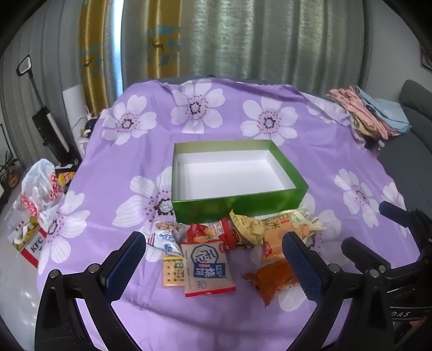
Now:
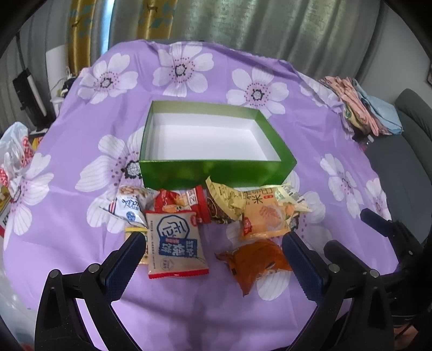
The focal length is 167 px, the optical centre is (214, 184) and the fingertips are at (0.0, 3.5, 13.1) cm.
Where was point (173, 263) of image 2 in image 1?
[205, 283]
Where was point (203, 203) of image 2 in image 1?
[229, 232]
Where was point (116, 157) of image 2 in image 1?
[148, 196]
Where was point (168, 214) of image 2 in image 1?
[200, 244]
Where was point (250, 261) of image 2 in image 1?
[270, 277]
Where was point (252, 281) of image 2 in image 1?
[272, 294]
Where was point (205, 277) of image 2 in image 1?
[233, 294]
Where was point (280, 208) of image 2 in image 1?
[296, 230]
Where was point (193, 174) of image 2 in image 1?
[218, 209]
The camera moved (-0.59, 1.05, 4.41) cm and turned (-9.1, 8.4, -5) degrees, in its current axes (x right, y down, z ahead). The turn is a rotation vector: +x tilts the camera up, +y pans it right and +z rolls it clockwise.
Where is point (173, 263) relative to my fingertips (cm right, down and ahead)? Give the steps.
In image 1: (205, 283)
Lens distortion: too large to triangulate
Depth ≈ 17.4 cm
Right of the camera ≈ -4.8 cm
Down from the camera ≈ 9.1 cm
Offset = (right, down, depth) - fingertips = (-4.8, 9.1, 17.4) - (0.0, 3.5, 13.1) = (-4.8, 5.6, 4.3) cm
Between the fingers? no
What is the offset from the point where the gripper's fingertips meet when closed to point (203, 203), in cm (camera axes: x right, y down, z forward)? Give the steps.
In image 1: (229, 232)
Lens distortion: small
Corrected for the turn = (229, 232) rotated by (9.1, -8.4, 5) degrees = (201, 204)
Shift in x = 201 - 203 = -2 px, too small to triangulate
Depth ≈ 25.0 cm
Right of the camera = (x - centre x) * depth / focal length = (203 - 214) * 25.0 / 167 = -1.6 cm
Down from the camera = (y - centre y) * depth / focal length = (203 - 184) * 25.0 / 167 = 2.8 cm
Offset = (right, down, depth) - fingertips = (-1.6, 2.8, 25.0) - (0.0, 3.5, 13.1) = (-1.6, -0.7, 11.9) cm
Between the fingers? no
